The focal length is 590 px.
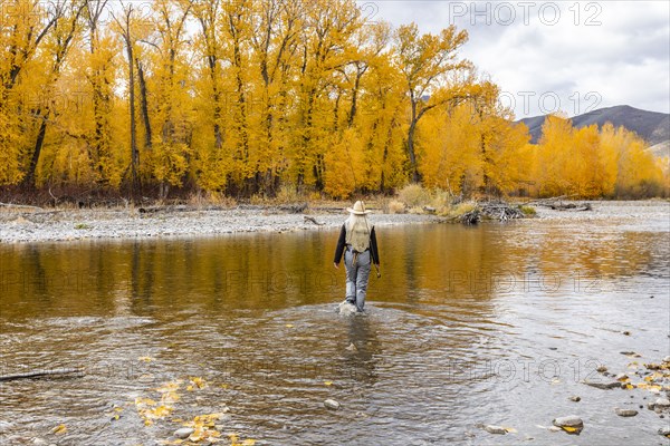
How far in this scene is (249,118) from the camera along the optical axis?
40.9m

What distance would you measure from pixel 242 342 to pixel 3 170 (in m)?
30.7

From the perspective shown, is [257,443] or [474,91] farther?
[474,91]

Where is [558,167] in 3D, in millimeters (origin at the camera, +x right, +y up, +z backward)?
(26623, 6573, -70312)

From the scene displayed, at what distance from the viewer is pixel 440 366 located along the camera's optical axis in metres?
7.35

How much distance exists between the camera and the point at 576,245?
22.2 m

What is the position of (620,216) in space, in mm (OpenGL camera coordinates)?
(20642, 444, -42781)

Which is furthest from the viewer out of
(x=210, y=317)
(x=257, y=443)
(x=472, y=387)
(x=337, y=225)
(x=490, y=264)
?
(x=337, y=225)

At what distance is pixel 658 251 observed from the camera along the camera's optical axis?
20047mm

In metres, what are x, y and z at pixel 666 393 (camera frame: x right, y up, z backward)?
(3.55, -1.83, -6.34)

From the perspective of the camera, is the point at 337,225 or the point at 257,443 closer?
the point at 257,443

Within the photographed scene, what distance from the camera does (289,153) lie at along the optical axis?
152 ft

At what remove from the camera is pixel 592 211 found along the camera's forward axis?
49.1 meters

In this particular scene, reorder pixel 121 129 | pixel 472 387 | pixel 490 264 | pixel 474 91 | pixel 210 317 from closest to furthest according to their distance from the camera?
1. pixel 472 387
2. pixel 210 317
3. pixel 490 264
4. pixel 121 129
5. pixel 474 91

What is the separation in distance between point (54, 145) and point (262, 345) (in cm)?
3696

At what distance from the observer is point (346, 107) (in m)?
53.1

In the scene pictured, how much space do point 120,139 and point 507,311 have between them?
115ft

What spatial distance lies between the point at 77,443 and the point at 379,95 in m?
48.0

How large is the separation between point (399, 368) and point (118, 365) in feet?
11.4

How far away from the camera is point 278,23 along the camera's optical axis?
141ft

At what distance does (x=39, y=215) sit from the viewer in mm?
28547

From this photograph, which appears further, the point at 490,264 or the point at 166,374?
the point at 490,264

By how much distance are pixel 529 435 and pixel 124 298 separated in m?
8.77
